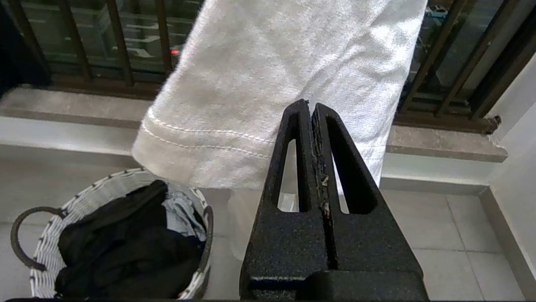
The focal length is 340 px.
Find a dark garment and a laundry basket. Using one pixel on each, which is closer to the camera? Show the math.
Dark garment: pixel (132, 260), depth ≈ 69.0 cm
Laundry basket: pixel (129, 179), depth ≈ 83.5 cm
Comparison: 69.0 < 83.5
Answer: dark garment
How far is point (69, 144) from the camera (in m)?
1.143
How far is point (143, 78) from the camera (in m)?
1.051
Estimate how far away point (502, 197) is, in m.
1.187
